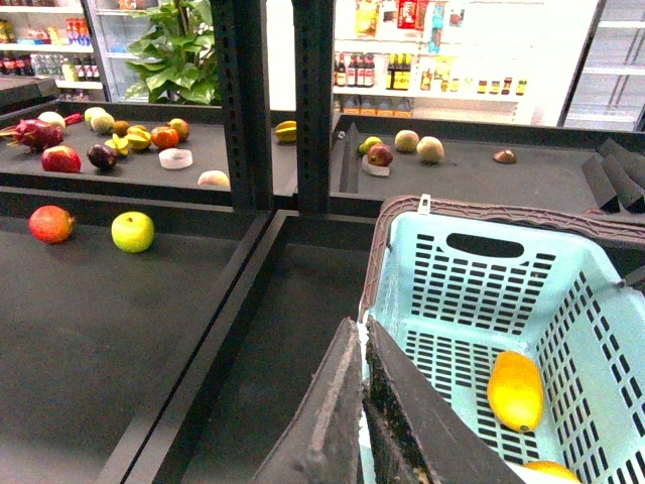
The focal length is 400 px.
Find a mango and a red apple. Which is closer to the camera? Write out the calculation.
Mango: pixel (515, 390), depth ≈ 48.8 cm
Red apple: pixel (49, 223), depth ≈ 84.7 cm
Compare the depths: 48.8 < 84.7
Closer: mango
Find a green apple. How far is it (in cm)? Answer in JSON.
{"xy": [131, 232], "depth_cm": 81.6}
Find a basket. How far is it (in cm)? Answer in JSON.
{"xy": [483, 291], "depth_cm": 59.8}
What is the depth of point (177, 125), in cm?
141.8
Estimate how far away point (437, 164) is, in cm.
131.4
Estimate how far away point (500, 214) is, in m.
0.383
